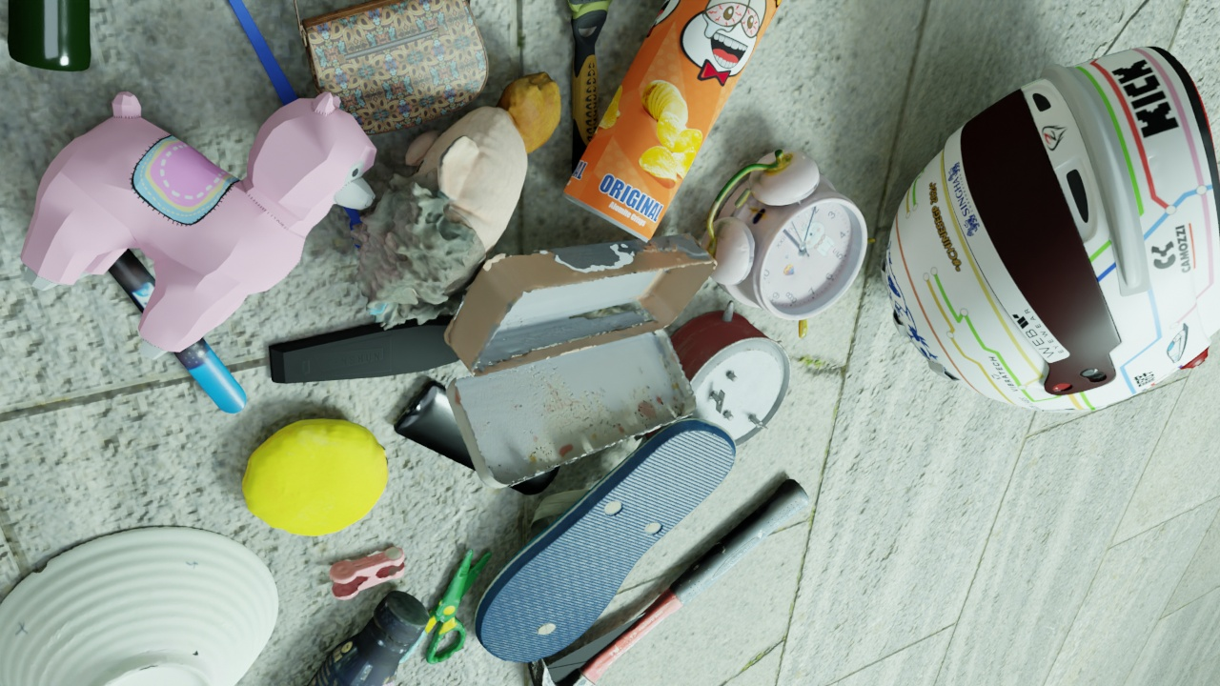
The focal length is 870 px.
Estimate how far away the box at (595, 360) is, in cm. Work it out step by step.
Opposite edges: (447, 391), (694, 392)
Real size ≈ 16.0 cm
Size in the image = √((694 - 447)² + (392 - 391)²) = 247 px
Depth = focal length × real size / size in the image = 870 × 16.0 / 247 = 56.4 cm
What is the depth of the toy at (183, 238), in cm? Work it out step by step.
Opposite edges: (35, 198), (374, 198)
Real size ≈ 16.9 cm
Size in the image = 374 - 35 = 339 px
Depth = focal length × real size / size in the image = 870 × 16.9 / 339 = 43.4 cm
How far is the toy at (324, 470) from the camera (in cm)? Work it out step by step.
Opposite edges: (241, 480), (387, 480)
Real size ≈ 9.7 cm
Size in the image = 387 - 241 = 146 px
Depth = focal length × real size / size in the image = 870 × 9.7 / 146 = 57.8 cm
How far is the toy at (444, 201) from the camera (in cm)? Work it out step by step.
Opposite edges: (540, 72), (377, 322)
Real size ≈ 17.1 cm
Size in the image = √((540 - 377)² + (322 - 72)²) = 298 px
Depth = focal length × real size / size in the image = 870 × 17.1 / 298 = 49.9 cm
